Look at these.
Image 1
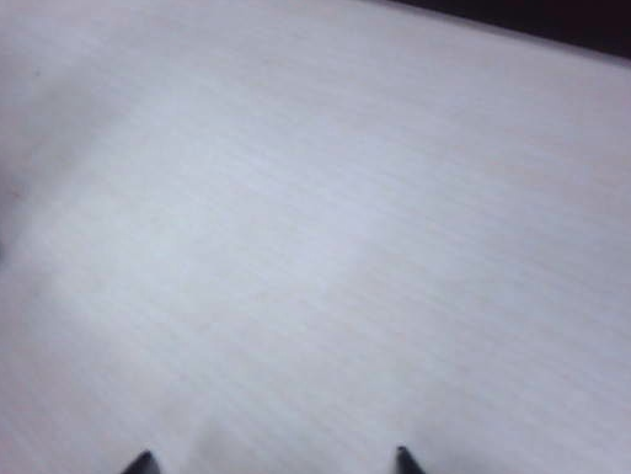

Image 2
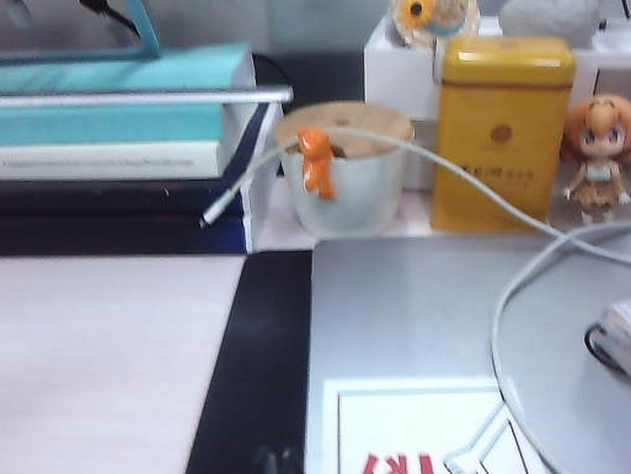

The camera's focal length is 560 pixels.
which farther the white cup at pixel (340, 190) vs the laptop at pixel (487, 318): the white cup
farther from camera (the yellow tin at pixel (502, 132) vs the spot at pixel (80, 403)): the yellow tin at pixel (502, 132)
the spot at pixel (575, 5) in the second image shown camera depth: 420 millimetres
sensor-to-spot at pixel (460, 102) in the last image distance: 379 millimetres
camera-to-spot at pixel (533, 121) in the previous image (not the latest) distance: 152 millimetres
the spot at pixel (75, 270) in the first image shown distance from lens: 153 millimetres
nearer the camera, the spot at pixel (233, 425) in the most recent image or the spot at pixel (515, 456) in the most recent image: the spot at pixel (515, 456) in the most recent image
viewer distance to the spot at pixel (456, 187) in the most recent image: 406 millimetres
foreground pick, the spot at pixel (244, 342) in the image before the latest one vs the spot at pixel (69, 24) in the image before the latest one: the spot at pixel (244, 342) in the image before the latest one
